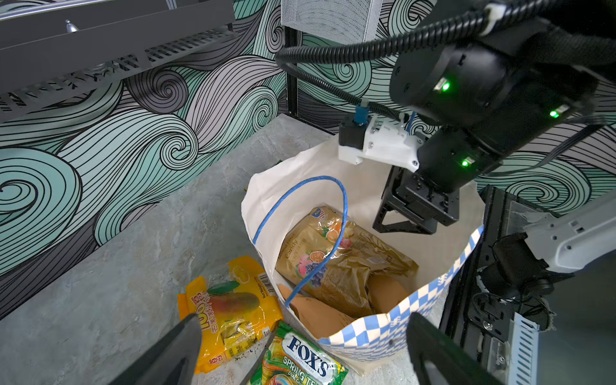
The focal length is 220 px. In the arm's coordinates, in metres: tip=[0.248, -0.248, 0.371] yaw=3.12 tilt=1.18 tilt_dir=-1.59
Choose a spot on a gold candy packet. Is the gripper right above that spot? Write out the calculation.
Gold candy packet: at (362, 258)
Spot straight below the gripper: (303, 378)
Offset right in the picture ≈ 0.114 m
Offset up in the picture ≈ 0.161 m
Picture right, in the arm's axes = (cos(yaw), sin(yaw)) = (cos(3.12), sin(3.12)) = (-1.000, 0.022)
Picture up, in the arm's axes = (-sin(yaw), cos(yaw)) = (-0.022, -1.000)
Move = offset right × picture right + offset up × picture up = 0.114 × (-1.000, 0.022) + 0.161 × (-0.022, -1.000) = (-0.118, -0.158) m
Goal = tip + move = (0.248, -0.248) + (-0.118, -0.158) = (0.130, -0.406) m
Distance to move = √((-0.118)² + (-0.158)²) = 0.197 m
Lined up (within 0.02 m)? 0.197 ≥ 0.02, so no
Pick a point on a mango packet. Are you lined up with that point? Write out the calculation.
Mango packet: at (236, 308)
Spot straight below the gripper: (303, 378)
Offset right in the picture ≈ -0.115 m
Offset up in the picture ≈ 0.087 m
Picture right, in the arm's axes = (cos(yaw), sin(yaw)) = (cos(3.12), sin(3.12)) = (-1.000, 0.022)
Picture up, in the arm's axes = (-sin(yaw), cos(yaw)) = (-0.022, -1.000)
Move = offset right × picture right + offset up × picture up = -0.115 × (-1.000, 0.022) + 0.087 × (-0.022, -1.000) = (0.113, -0.090) m
Goal = tip + move = (0.248, -0.248) + (0.113, -0.090) = (0.361, -0.338) m
Distance to move = √(0.113² + (-0.090)²) = 0.144 m
Lined up (within 0.02 m)? 0.144 ≥ 0.02, so no
